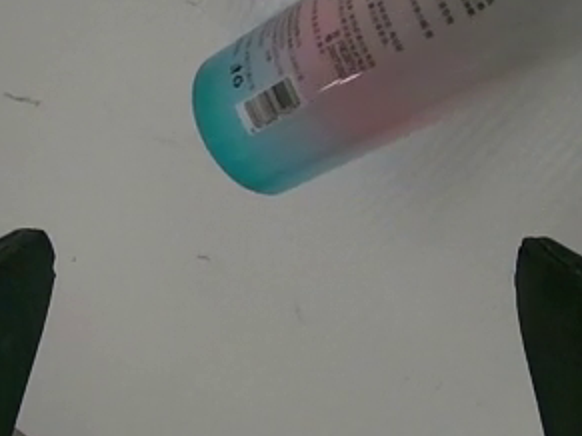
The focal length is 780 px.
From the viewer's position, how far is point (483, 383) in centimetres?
27.1

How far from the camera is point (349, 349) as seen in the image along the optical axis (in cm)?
28.9

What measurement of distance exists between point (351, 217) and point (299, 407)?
96 millimetres

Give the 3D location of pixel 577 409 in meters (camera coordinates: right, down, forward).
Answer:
(0.042, 0.028, 0.117)

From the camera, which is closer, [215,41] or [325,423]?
[215,41]

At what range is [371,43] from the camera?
0.585ft

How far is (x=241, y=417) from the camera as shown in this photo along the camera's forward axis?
0.34m

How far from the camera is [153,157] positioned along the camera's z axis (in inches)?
11.12

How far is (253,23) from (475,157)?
7.8 centimetres

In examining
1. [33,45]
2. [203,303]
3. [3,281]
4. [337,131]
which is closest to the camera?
[3,281]

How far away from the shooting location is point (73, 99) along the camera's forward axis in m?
0.28

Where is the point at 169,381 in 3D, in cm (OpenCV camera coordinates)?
(-5.2, 7.0, 34.4)

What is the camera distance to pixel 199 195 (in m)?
0.28

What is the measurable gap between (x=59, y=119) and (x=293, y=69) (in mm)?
134

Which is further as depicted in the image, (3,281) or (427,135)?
(427,135)

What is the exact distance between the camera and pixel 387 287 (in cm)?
26.7

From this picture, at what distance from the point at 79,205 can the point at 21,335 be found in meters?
0.18
